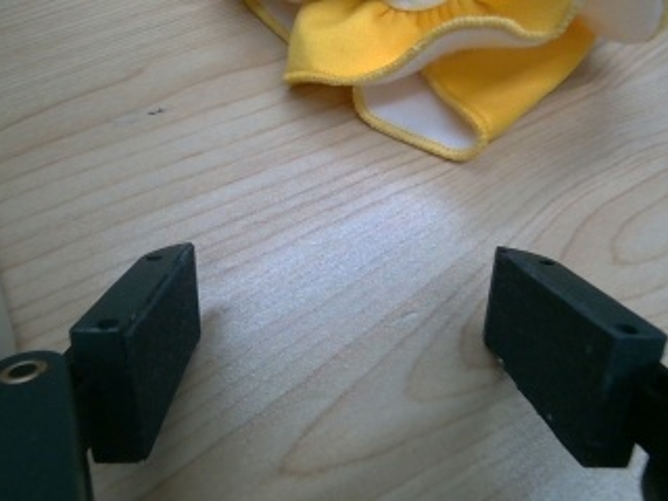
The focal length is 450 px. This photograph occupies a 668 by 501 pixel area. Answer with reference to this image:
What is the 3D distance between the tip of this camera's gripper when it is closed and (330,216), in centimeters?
1.9

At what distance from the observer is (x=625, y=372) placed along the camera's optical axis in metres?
0.065

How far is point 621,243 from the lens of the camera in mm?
124

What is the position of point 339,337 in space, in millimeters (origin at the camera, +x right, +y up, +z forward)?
(1, -20, 106)

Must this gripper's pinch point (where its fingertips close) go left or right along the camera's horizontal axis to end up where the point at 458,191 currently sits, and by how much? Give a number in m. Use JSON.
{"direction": "right", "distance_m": 0.033}

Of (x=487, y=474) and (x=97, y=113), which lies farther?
(x=97, y=113)

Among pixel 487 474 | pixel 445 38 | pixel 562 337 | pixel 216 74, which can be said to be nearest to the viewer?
pixel 562 337

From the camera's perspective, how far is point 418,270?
116mm

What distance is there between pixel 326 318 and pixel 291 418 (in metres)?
0.024

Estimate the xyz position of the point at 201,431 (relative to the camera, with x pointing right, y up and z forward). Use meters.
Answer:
(-0.028, -0.038, 0.093)

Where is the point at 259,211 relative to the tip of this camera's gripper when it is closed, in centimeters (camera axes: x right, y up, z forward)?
(-2.1, 1.8, 0.7)

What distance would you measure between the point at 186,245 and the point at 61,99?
0.089 meters

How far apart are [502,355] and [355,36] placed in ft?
0.303

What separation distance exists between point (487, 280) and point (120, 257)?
0.304ft

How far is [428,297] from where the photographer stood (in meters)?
0.112

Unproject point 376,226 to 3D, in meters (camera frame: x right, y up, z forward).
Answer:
(0.011, 0.006, 0.121)

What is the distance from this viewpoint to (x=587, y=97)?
0.495 ft

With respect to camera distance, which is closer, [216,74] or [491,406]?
[491,406]

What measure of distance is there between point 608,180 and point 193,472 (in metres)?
0.133

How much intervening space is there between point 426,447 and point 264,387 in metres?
0.037

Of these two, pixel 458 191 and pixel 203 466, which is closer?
pixel 203 466

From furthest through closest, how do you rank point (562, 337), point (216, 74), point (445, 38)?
point (216, 74) > point (445, 38) > point (562, 337)

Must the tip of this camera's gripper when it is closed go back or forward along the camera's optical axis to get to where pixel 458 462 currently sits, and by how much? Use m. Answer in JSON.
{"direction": "back", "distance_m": 0.019}

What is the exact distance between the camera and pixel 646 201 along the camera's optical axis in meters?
0.132

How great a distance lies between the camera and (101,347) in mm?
60

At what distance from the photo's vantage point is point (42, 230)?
113 mm

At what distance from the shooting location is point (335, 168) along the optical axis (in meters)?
0.130
